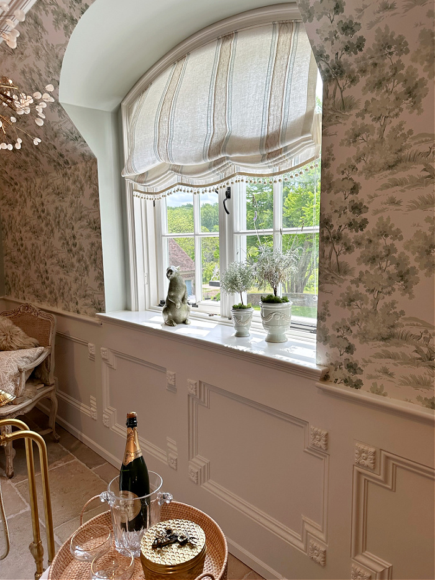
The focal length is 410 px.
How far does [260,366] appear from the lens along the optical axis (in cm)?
179

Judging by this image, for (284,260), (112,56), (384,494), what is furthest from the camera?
(112,56)

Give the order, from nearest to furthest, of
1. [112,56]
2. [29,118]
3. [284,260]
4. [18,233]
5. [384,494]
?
[384,494]
[284,260]
[112,56]
[29,118]
[18,233]

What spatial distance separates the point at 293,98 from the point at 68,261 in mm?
2141

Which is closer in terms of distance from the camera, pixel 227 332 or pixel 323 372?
pixel 323 372

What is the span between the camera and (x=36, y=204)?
3498mm

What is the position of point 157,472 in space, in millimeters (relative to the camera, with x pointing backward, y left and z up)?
(-2463, 363, -1103)

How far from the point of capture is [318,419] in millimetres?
1591

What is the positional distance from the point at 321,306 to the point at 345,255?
22 centimetres

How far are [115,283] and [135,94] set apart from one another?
1251 millimetres

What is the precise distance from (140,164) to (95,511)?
2.06 meters

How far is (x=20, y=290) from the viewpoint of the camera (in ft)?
13.2

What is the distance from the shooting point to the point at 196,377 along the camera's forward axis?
213 centimetres

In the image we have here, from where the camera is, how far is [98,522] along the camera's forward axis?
1.27 metres

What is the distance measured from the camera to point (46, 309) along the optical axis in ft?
11.4

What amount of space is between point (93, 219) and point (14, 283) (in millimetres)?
1838

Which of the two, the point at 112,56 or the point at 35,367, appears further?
the point at 35,367

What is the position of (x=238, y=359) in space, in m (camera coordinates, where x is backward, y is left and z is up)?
(-1.89, -0.10, -0.32)

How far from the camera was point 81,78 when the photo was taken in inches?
95.7

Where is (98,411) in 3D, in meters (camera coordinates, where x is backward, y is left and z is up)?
(-2.99, 0.88, -0.90)

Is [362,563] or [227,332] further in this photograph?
[227,332]

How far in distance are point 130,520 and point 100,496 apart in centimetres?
11

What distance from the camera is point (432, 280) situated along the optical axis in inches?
49.5
